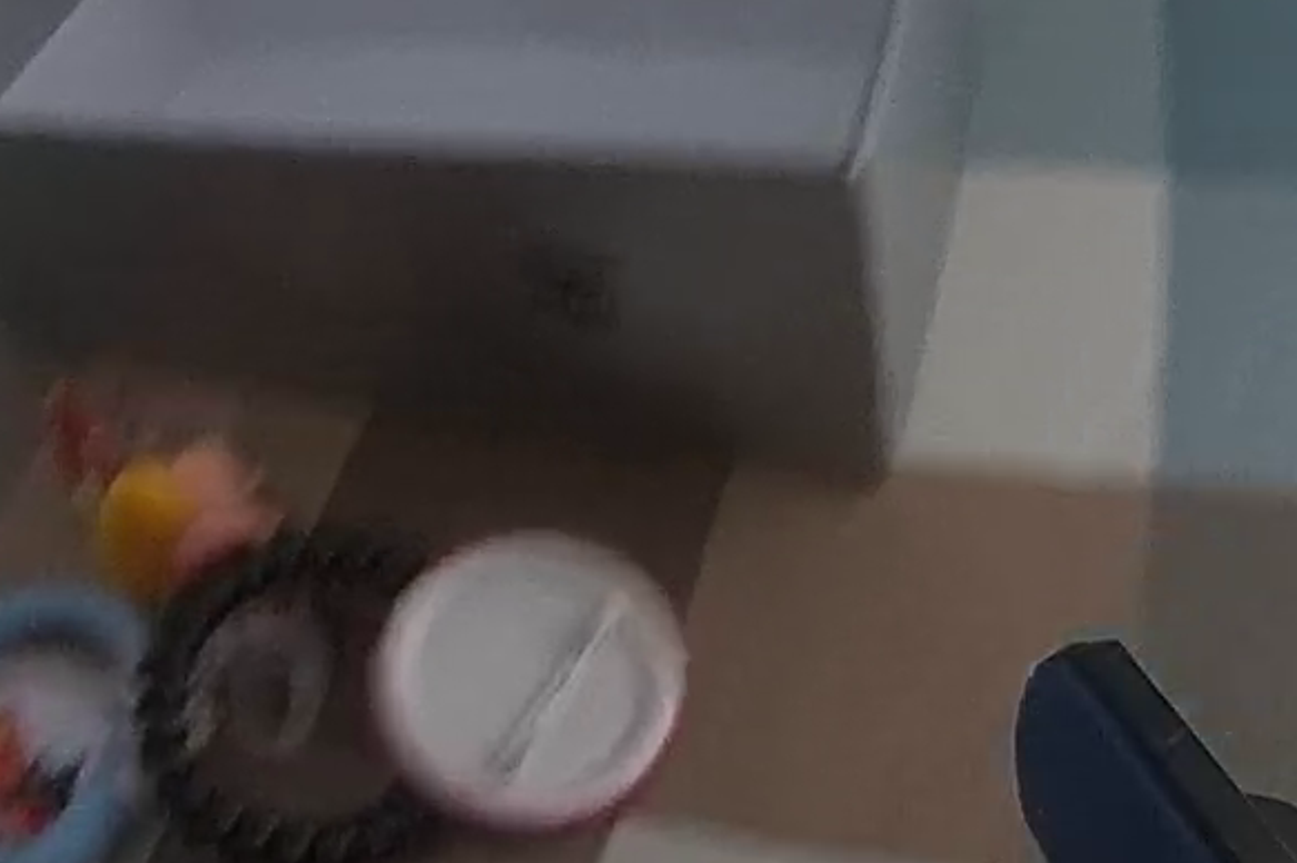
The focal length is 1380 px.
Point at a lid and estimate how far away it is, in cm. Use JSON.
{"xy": [532, 666], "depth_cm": 17.9}
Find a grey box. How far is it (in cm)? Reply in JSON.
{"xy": [521, 103], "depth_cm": 27.5}
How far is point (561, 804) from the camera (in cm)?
16.5
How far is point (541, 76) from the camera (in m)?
0.28
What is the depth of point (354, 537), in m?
0.19
